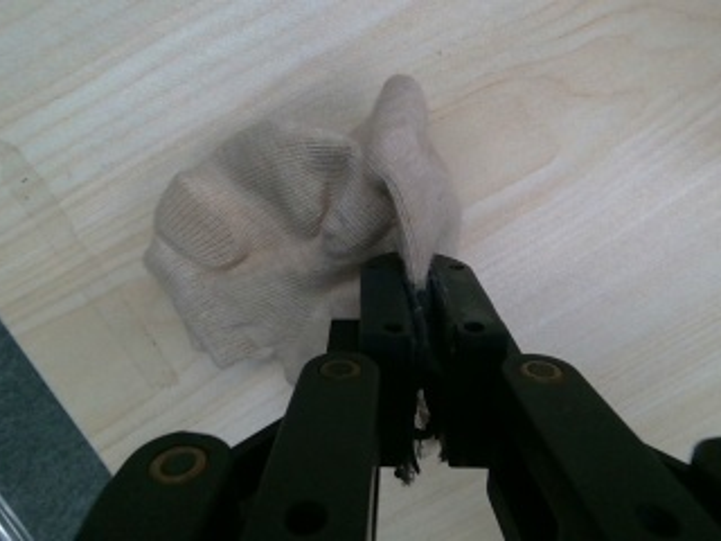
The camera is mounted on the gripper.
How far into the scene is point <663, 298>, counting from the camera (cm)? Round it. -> About 16 centimetres
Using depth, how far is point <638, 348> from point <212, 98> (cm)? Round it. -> About 16 centimetres
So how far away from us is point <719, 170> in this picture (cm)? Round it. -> About 15 centimetres
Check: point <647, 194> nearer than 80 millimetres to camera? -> No
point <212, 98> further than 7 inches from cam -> No
